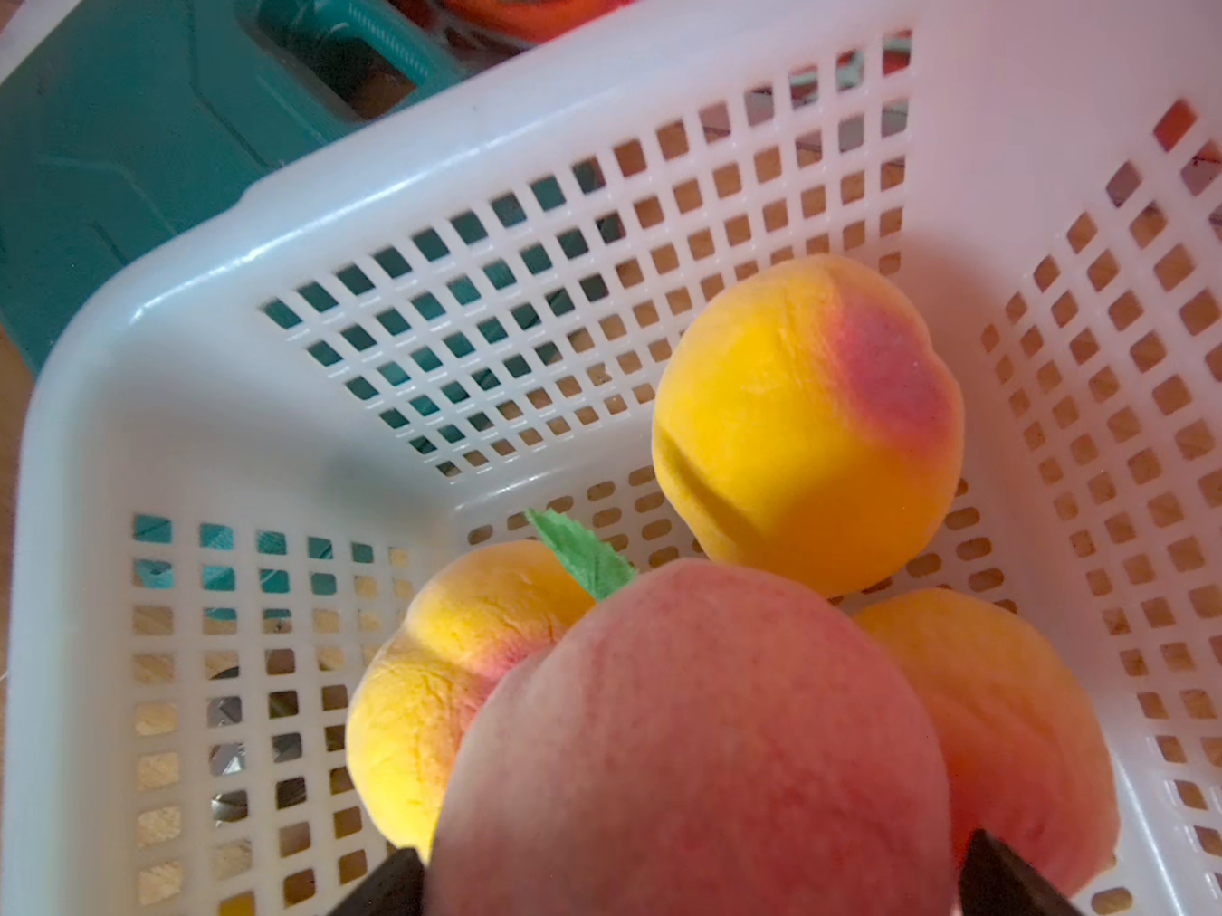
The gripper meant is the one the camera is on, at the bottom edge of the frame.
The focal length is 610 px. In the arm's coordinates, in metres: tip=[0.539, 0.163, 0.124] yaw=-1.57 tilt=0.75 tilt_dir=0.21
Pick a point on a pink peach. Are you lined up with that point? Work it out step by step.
Pink peach: at (692, 753)
Going straight down, the gripper lands at: (703, 880)
Offset right in the picture ≈ 0.003 m
Offset up in the picture ≈ 0.019 m
Picture right, in the arm's axes = (cos(yaw), sin(yaw)) = (cos(-1.57), sin(-1.57)) = (0.001, -1.000)
Picture up, in the arm's axes = (-sin(yaw), cos(yaw)) = (1.000, 0.001)
Move = offset right * picture right + offset up * picture up = 0.003 * (0.001, -1.000) + 0.019 * (1.000, 0.001) = (0.019, -0.003) m
Target = tip + move = (0.539, 0.163) + (0.019, -0.003) = (0.558, 0.160) m
Length of the move = sqrt(0.019^2 + (-0.003)^2) = 0.019 m
Lined up (within 0.02 m)? 0.019 < 0.02, so yes
